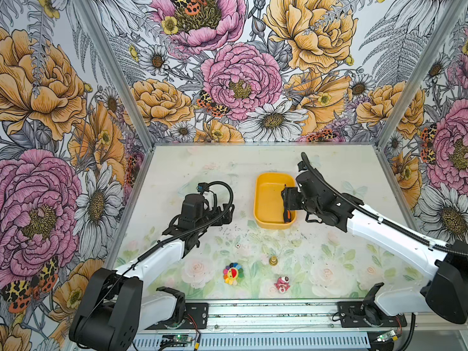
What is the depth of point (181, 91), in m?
1.05
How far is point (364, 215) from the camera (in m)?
0.53
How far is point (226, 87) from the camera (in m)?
1.03
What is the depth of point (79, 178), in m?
0.78
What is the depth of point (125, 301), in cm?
42.1
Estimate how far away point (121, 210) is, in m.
1.03
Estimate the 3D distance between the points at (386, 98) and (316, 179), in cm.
76.9
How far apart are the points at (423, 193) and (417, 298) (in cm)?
59.9
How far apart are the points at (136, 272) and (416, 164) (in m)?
1.07
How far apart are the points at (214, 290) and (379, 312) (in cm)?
49.4
